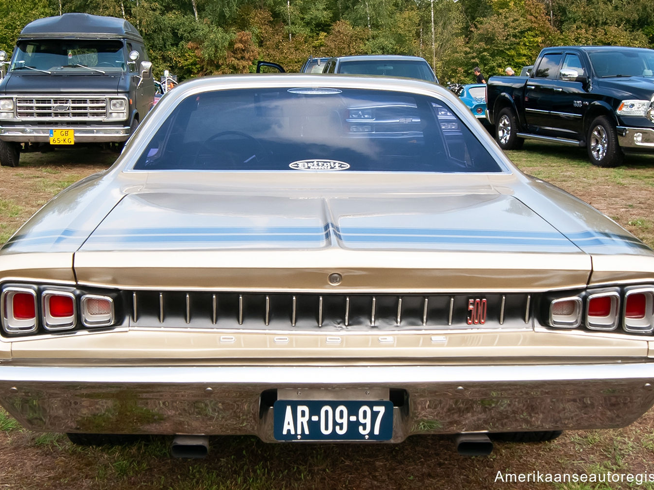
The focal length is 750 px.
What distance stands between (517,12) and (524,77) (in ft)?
107

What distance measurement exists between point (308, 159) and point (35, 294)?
142cm

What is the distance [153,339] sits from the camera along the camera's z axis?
2158 millimetres

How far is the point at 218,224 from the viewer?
2.43 m

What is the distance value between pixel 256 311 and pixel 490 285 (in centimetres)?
69

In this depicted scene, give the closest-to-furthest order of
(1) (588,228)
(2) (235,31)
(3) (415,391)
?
1. (3) (415,391)
2. (1) (588,228)
3. (2) (235,31)

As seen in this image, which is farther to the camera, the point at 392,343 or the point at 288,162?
the point at 288,162

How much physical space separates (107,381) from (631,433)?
2234mm

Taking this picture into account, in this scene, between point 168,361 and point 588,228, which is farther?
point 588,228

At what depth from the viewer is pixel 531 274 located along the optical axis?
216 centimetres

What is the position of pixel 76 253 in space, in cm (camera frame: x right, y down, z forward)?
(-72, 3, 216)

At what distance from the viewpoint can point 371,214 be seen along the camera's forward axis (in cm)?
260

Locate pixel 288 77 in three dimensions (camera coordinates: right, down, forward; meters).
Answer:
(-0.18, -0.80, 3.56)

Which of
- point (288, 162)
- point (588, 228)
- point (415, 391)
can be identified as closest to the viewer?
point (415, 391)

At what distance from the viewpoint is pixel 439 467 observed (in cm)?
287

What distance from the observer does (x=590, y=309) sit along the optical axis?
7.32ft

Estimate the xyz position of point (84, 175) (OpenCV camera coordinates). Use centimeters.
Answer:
(-351, -101, 1083)

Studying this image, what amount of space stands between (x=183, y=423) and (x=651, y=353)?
1.40 metres

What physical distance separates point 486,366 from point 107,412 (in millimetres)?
1096

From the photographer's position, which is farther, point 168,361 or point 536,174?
point 536,174

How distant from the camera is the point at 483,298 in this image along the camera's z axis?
222cm

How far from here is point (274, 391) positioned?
84.5 inches

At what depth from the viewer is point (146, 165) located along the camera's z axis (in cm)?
324
